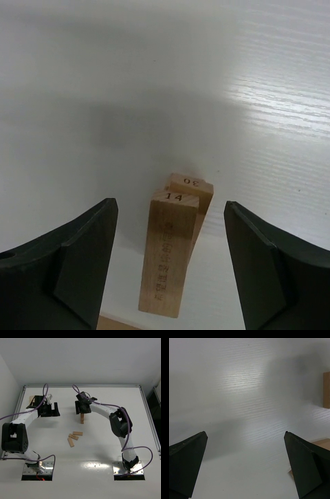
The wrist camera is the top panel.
> What's the spacing between the jaw tips and the wood block tower at x=168, y=268? A rough figure will do.
roughly 3 cm
